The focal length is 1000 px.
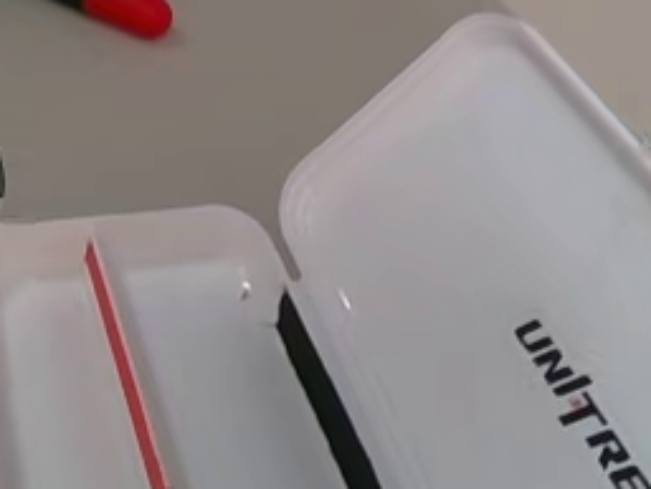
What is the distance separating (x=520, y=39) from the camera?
24.7 cm

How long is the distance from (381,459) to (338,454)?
13 mm

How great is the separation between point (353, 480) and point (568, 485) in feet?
0.167

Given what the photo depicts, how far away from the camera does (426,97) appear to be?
0.261m

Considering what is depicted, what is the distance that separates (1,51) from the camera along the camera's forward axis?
1.117ft

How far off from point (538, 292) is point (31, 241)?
133 mm

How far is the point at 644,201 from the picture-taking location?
21.9 cm

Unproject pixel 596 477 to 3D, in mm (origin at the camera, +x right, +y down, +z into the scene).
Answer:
(55, 47, 215)

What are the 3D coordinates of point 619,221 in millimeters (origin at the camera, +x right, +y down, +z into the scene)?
(64, -6, 222)

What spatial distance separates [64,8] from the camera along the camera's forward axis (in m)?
0.367

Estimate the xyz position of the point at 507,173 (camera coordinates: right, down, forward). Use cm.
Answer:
(4.4, -1.8, 24.3)

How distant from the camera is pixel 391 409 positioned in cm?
24.8

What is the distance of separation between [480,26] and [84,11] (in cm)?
17.4

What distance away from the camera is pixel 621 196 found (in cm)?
22.3

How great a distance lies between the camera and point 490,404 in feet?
0.762

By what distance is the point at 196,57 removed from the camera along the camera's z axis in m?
0.363

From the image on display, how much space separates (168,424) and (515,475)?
0.271 ft

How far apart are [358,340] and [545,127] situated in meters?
0.071

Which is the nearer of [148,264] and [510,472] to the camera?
[510,472]
